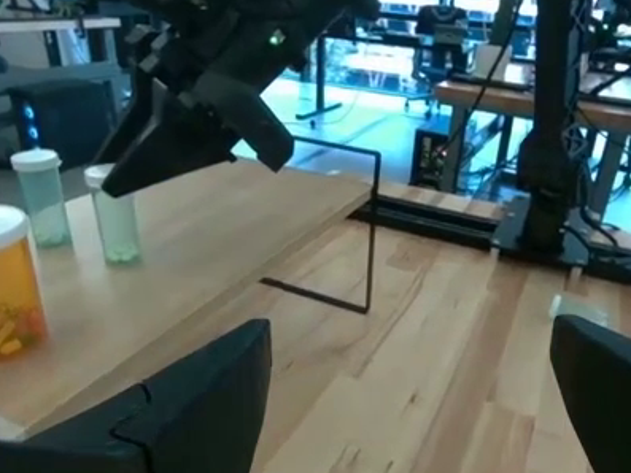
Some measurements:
The surface at (437, 384) — depth in centimeters? Digits only. 46.2
Checking: how far is the surface at (418, 16) from my camera right now in centimeters? Digits only. 384.7
Can you see whether the surface at (569, 205) or the surface at (579, 323) is farther from the camera? surface at (569, 205)
Could you estimate how far the surface at (239, 67) is from the camera in centimeters? Digits only. 30.9
Looking at this photo, what's the depth of the surface at (78, 35) in centimeters? Digits only. 358.4
depth from camera for the surface at (43, 65)
Measure in centimeters. Digits only. 342.0
If you stretched a string from the surface at (579, 323) straight to the surface at (437, 384), how long would it be in centimeters? Digits only. 39.1
